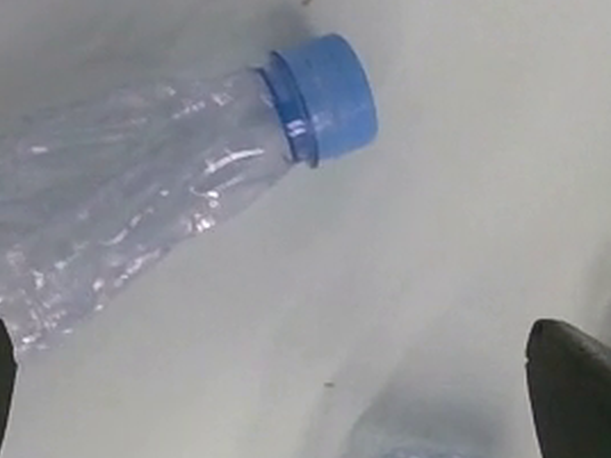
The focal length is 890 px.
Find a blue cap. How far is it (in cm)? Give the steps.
Pixel: (318, 78)
Edges: (304, 45), (343, 154)
Size in the image = √((343 − 304)² + (154 − 45)²) = 116 px
Actual size ≈ 3.1 cm
Depth = focal length × actual size / size in the image = 890 × 3.1 / 116 = 23.8 cm
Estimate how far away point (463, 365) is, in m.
0.282
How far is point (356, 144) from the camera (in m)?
0.244
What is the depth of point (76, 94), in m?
0.246
